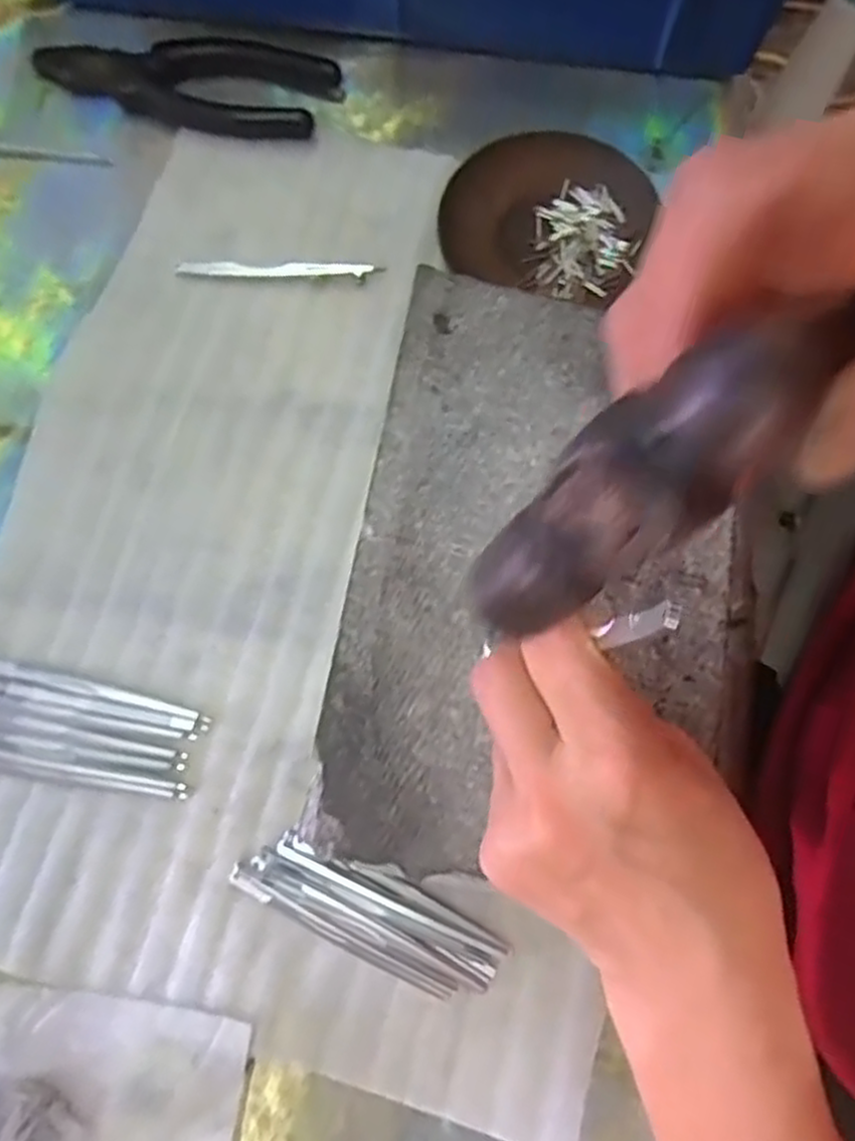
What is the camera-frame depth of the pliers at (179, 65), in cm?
41.5
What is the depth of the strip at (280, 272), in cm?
39.2
